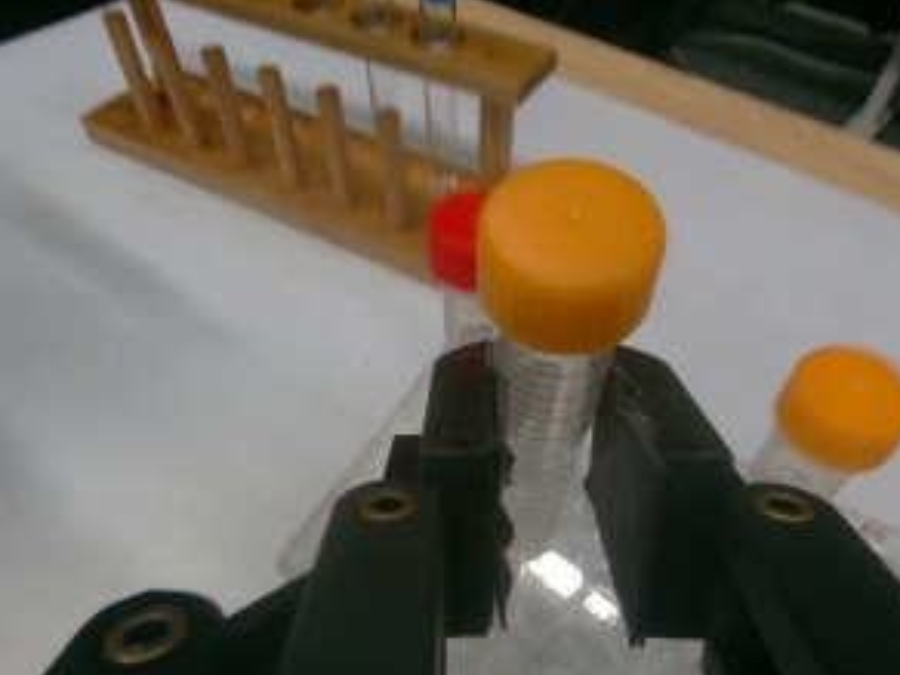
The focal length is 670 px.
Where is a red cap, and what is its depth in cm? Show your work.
Position in the image: (451, 223)
Opposite edges: (449, 281), (459, 192)
Apparent size = √((459 − 449)² + (281 − 192)²) = 90 px
Actual size ≈ 1.8 cm
Distance from the camera = focal length × actual size / apparent size = 670 × 1.8 / 90 = 13.4 cm
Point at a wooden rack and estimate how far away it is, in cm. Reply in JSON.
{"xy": [334, 177], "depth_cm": 29.0}
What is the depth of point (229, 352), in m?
0.272
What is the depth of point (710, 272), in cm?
31.0
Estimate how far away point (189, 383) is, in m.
0.262
